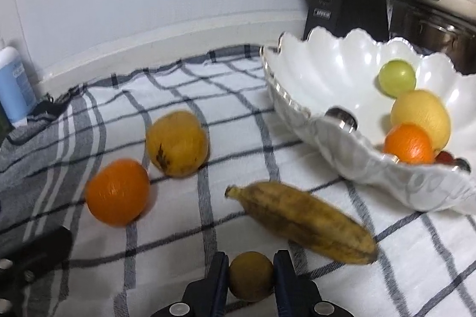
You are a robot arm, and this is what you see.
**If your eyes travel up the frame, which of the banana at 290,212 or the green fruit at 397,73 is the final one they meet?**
the green fruit

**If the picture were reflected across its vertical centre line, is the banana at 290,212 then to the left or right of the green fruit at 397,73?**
right

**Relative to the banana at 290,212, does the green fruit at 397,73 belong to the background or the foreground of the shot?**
the background

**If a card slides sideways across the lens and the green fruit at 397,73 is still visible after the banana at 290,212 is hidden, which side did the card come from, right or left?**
left

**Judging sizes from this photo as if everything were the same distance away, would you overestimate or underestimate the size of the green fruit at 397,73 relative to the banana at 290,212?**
underestimate

